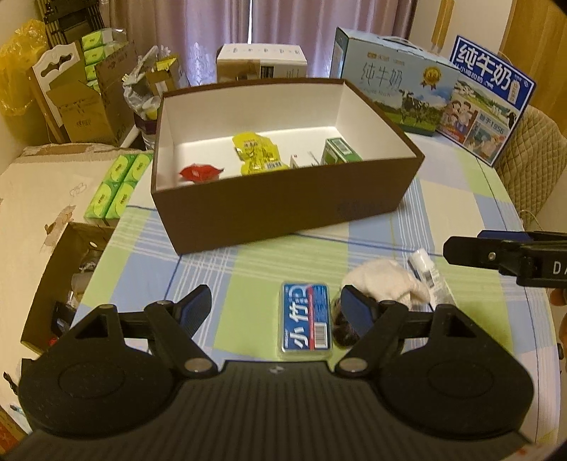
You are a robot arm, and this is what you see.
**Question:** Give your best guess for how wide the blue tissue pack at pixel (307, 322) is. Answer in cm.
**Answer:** 5.0

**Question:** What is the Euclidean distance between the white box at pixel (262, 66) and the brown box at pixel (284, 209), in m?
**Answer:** 0.325

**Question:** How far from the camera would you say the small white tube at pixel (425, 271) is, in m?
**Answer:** 0.314

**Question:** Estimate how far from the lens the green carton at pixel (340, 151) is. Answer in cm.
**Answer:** 39.2

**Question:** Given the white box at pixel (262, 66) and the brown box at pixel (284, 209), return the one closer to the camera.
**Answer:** brown box

